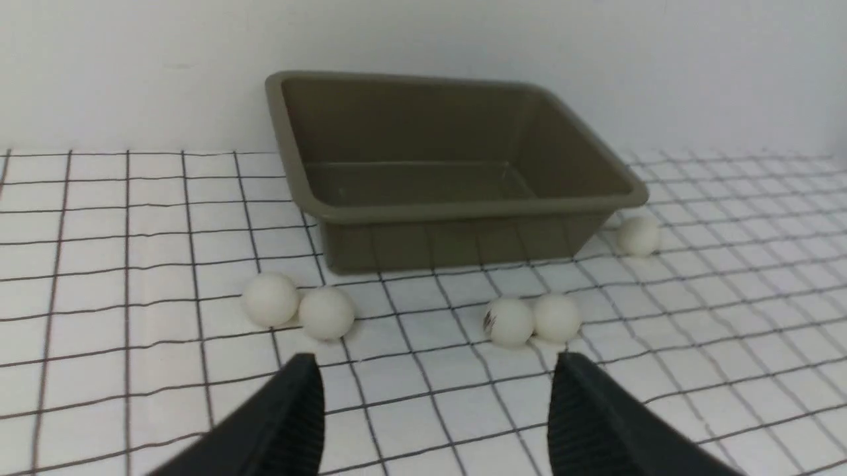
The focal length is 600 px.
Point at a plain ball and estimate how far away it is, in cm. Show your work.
Pixel: (268, 298)
Edge pixels: (250, 319), (290, 280)
Size in the image = √((290 − 250)² + (319 − 280)²) = 56 px
Actual size ≈ 4.1 cm
Distance from the camera = focal length × actual size ÷ size in the image = 600 × 4.1 ÷ 56 = 43.9 cm
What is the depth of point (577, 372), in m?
0.105
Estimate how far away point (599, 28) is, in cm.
63.2
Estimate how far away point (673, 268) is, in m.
0.610
